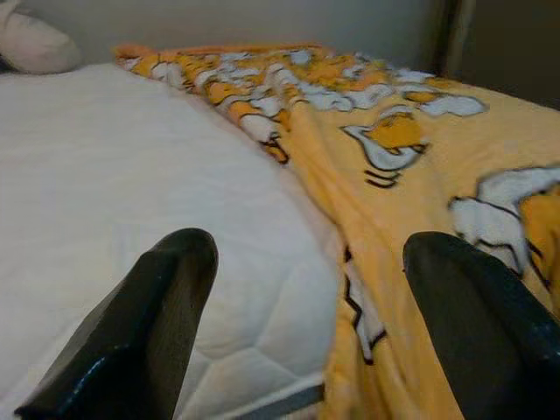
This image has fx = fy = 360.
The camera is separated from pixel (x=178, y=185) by 46.4 cm.
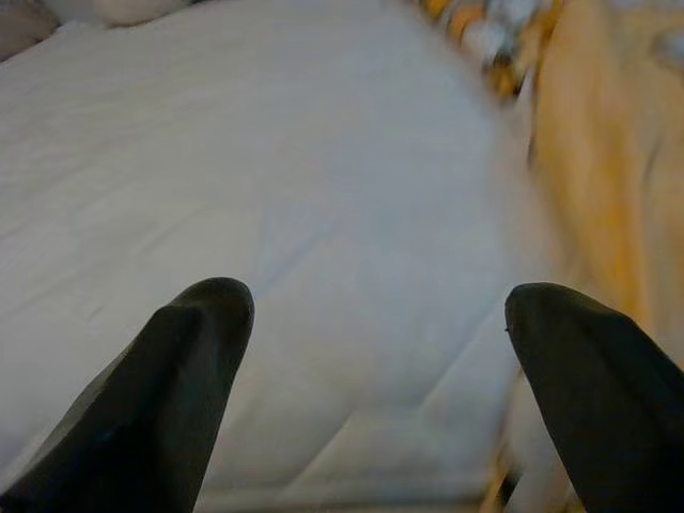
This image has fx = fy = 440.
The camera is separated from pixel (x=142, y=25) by 102.2 cm.
